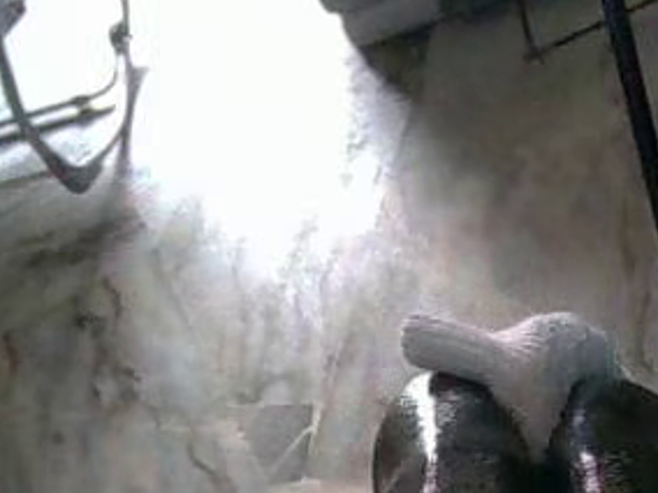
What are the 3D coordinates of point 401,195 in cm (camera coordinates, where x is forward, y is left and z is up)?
(106.4, -8.3, 5.5)

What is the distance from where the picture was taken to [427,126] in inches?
44.86

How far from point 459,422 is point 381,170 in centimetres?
103.8

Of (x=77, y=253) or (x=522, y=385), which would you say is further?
(x=77, y=253)

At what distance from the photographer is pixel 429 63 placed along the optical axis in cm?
122.7

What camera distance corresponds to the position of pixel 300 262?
1041 millimetres

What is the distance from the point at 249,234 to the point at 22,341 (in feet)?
0.916

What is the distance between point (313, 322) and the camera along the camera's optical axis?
97.1 cm

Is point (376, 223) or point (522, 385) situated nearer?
point (522, 385)

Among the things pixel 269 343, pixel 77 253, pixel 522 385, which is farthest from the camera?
pixel 77 253

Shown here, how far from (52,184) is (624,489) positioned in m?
1.305

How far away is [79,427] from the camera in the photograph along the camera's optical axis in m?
0.978

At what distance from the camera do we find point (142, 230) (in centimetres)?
117.6

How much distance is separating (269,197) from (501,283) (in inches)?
13.21

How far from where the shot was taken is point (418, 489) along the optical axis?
0.068m

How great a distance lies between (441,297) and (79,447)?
389 mm

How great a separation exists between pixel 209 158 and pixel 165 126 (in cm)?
11.7

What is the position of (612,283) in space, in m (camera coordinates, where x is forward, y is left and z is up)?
(0.872, -0.270, -0.034)

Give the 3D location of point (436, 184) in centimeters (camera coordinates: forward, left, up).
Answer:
(105.9, -12.2, 6.8)

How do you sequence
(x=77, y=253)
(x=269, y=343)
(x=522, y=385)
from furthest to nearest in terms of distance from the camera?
(x=77, y=253) > (x=269, y=343) > (x=522, y=385)

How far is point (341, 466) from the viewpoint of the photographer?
2.747 feet

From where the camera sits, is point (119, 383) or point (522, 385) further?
point (119, 383)

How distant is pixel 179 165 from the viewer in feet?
4.089
